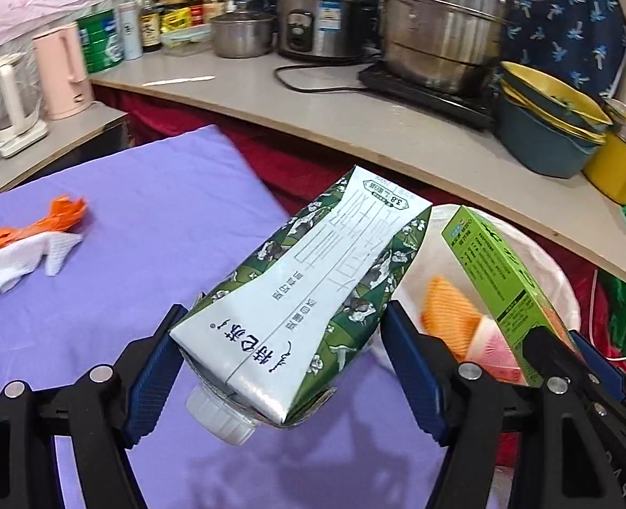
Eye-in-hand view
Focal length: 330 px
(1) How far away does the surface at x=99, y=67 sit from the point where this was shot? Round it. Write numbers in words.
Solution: sixty-eight centimetres
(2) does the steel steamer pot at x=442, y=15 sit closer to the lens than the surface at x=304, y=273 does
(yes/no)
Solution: no
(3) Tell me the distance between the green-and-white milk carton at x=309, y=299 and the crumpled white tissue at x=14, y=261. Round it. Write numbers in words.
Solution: thirty-five centimetres
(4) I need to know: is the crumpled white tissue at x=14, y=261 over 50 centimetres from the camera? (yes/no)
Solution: no
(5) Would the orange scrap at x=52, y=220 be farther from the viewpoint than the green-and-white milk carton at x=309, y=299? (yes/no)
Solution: yes
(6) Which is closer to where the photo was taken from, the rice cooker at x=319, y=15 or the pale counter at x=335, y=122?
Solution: the pale counter
